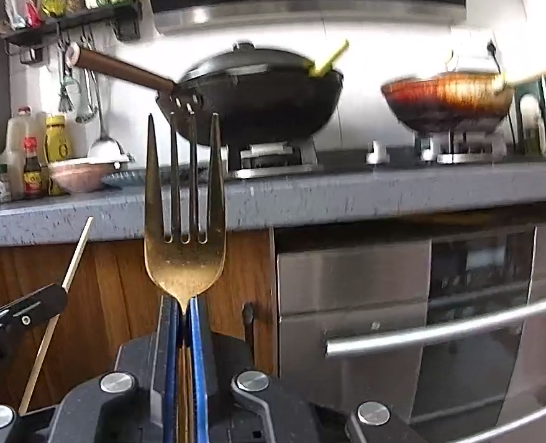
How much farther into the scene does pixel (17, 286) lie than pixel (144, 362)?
approx. 0.340 meters
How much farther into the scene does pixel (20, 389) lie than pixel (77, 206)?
approx. 0.060 meters
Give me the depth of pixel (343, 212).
approx. 0.414 meters
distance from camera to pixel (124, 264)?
approx. 0.433 meters
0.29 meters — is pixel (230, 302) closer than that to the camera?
no
